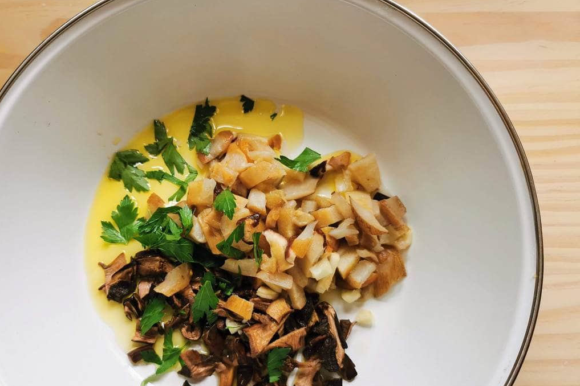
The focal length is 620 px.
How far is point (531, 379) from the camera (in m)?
0.321
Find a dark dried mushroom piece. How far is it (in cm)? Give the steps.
Position in the image: (333, 336)
Endpoints: (326, 302), (335, 370)
Span in pixels = √((335 - 326)² + (370 - 302)²) = 69 px
True span ≈ 3.5 cm
Depth = focal length · true span / span in pixels = 620 · 3.5 / 69 = 31.4 cm
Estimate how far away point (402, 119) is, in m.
0.323
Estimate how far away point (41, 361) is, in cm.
30.3
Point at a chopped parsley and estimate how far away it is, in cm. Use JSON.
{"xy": [161, 362], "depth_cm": 32.7}
